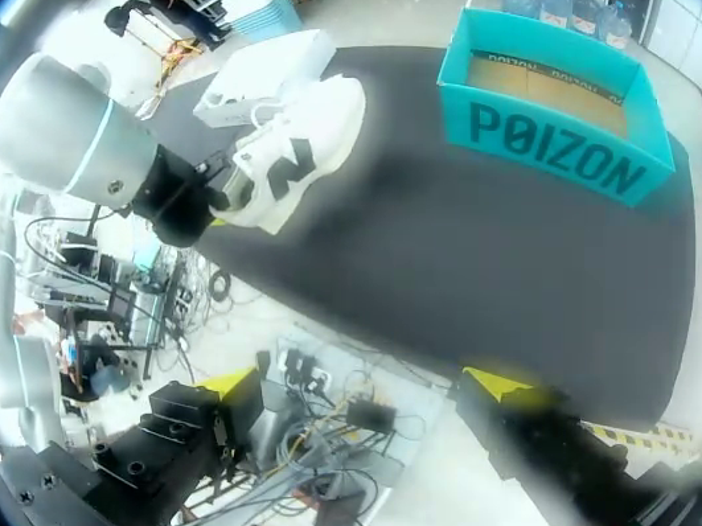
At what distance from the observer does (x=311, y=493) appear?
2.964 ft

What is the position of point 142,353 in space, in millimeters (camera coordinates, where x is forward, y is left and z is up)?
(1877, 1872, -779)

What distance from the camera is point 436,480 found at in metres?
0.926

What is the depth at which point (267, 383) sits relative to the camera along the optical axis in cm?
119.6

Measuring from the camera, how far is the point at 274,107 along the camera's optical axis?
0.584 m

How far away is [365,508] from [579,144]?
1222 mm

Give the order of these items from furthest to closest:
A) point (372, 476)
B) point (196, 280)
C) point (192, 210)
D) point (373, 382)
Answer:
point (196, 280) → point (373, 382) → point (372, 476) → point (192, 210)

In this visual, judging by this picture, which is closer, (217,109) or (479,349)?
(479,349)

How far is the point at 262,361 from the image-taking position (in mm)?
1363

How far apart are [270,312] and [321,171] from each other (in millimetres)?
1188

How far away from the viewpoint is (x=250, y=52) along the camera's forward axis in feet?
2.174

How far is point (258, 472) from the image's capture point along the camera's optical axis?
914mm

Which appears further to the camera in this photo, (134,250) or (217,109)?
(134,250)

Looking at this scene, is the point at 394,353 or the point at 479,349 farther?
the point at 394,353

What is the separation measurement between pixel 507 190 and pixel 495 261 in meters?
0.128

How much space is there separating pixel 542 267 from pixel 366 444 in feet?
3.293

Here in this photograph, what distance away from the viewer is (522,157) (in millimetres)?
396

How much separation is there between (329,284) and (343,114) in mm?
290

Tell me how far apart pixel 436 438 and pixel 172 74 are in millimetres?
5739

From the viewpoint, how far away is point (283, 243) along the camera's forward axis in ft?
1.829

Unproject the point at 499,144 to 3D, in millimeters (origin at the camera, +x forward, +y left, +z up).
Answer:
(399, -250, 205)

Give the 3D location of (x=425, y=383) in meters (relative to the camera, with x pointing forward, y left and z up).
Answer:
(1.053, -0.304, -0.501)

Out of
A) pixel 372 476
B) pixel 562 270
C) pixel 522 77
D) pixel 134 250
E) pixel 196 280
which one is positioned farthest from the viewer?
pixel 134 250
